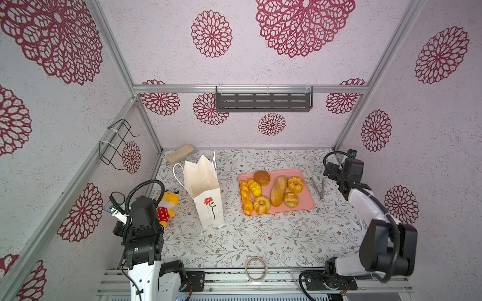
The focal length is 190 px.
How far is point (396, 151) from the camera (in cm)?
82.0
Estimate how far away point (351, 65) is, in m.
0.885
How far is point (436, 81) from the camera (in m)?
0.648
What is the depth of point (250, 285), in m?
0.760
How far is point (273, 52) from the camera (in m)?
0.833
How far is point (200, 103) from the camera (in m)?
1.028
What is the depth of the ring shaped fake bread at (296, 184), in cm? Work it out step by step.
Real size ≈ 9.8 cm
Endpoints: (289, 178), (302, 191)
Size in the image = √((302 − 289)² + (191 − 178)²) = 18 px
Depth = focal length × real size ÷ size in the image = 190 × 9.8 ÷ 18 = 103.4 cm
